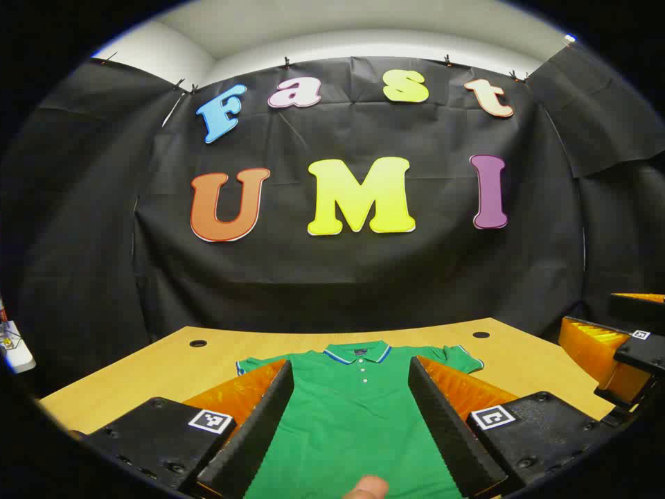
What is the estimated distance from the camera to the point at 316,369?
0.404 metres

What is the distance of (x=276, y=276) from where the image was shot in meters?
0.663

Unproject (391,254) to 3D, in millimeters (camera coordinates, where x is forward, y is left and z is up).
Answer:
(636, -174, -15)

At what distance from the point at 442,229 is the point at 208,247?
0.767 meters

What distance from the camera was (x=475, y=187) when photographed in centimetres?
59.9

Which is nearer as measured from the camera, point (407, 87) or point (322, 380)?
point (322, 380)

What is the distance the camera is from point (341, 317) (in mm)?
661

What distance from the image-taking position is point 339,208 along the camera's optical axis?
65.8cm

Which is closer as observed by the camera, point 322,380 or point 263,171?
point 322,380

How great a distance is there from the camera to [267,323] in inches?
26.69

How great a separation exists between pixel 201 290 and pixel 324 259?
0.465m

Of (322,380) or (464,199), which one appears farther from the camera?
(464,199)

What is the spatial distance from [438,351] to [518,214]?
0.615 metres

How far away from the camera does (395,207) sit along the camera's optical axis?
0.643 metres

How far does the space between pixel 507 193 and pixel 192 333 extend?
3.906 ft

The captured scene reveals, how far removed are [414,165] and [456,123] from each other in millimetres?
288

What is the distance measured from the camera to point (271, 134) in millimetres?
681

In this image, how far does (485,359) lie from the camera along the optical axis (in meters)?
0.342

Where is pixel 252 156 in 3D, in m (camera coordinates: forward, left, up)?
(0.686, 0.289, 0.370)

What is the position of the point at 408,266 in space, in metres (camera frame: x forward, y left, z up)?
(0.633, -0.226, -0.058)

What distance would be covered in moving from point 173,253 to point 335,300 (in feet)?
2.027
